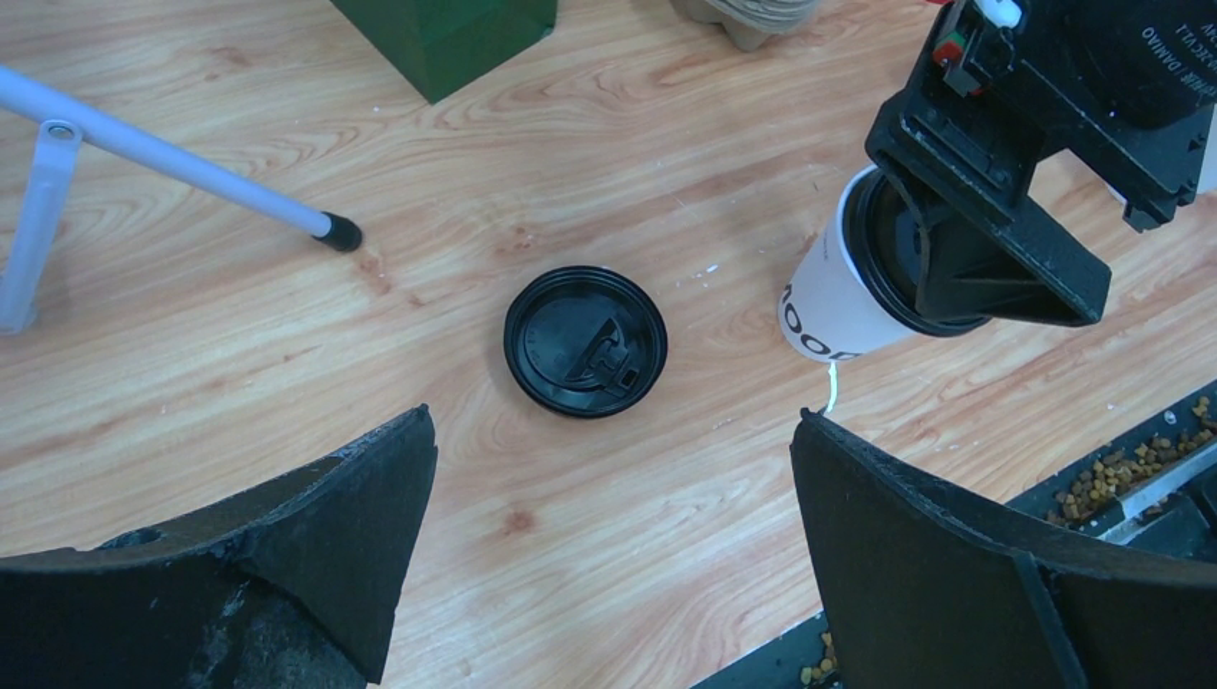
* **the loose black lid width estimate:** 0.092 m.
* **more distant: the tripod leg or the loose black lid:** The loose black lid.
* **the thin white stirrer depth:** 0.390 m.
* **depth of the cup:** 0.340 m.
